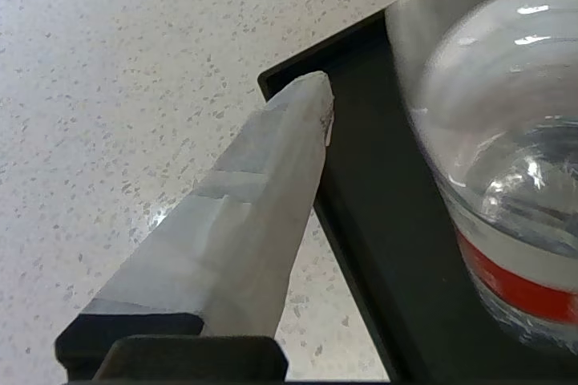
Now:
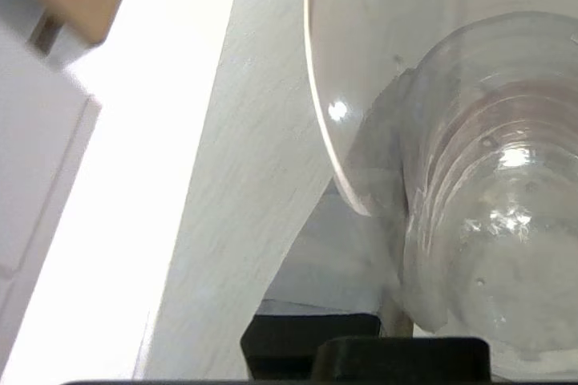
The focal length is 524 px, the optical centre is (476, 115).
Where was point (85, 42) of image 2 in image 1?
out of view
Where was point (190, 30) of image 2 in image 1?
out of view
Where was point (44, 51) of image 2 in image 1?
out of view
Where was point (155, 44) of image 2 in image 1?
out of view
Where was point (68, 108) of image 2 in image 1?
out of view
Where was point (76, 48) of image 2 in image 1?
out of view
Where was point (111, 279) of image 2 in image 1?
out of view
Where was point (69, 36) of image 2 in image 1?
out of view
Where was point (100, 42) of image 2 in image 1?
out of view
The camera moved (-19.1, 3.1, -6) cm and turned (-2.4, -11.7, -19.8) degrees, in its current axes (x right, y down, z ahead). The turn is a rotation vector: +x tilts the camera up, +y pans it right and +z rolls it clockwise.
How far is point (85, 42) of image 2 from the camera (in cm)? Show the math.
Match in image 1: out of view, so can't triangulate
Depth ≈ 174.9 cm
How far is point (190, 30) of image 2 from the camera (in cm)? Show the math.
Match in image 1: out of view, so can't triangulate
Depth ≈ 180.2 cm
